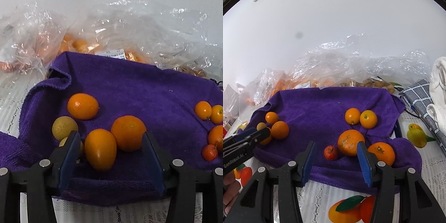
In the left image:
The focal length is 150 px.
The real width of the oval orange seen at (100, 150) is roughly 29mm.
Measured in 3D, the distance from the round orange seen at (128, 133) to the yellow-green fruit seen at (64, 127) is 64mm.
